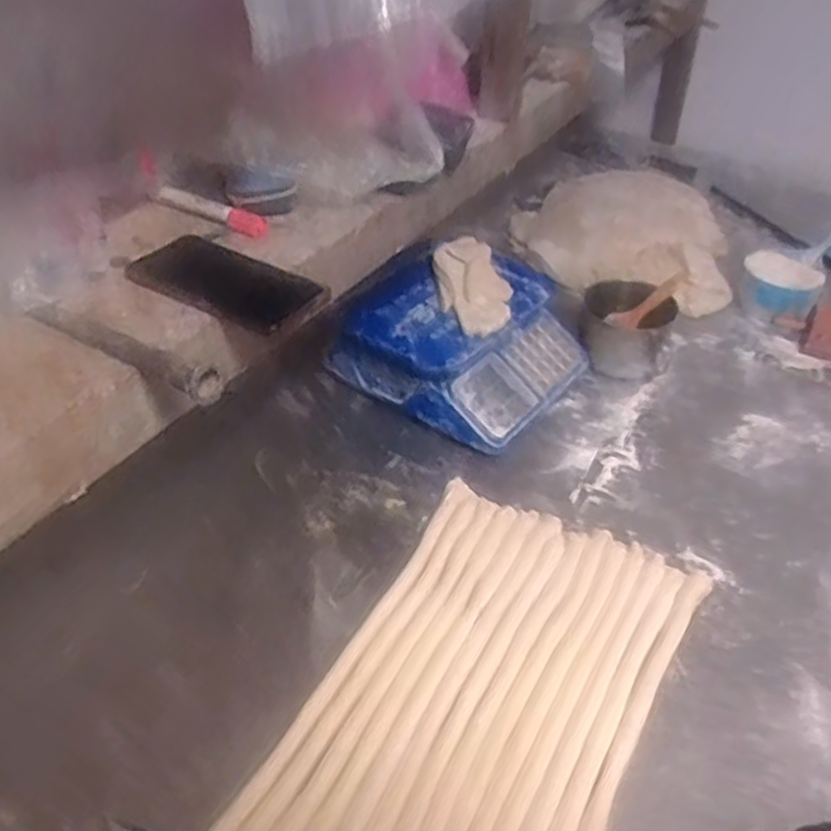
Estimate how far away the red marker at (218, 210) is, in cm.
71.9
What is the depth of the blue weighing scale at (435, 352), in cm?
109.3
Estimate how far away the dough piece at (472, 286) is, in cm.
109.5
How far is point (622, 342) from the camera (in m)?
1.077
